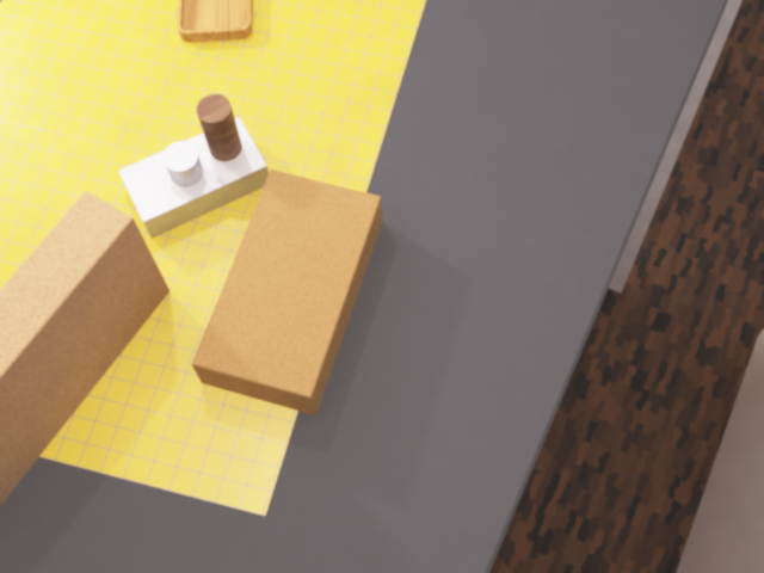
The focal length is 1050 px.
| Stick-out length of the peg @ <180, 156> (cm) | 2 |
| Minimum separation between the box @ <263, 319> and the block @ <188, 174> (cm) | 1 |
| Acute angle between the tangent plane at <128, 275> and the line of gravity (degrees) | 0 |
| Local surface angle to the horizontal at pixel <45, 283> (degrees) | 0 |
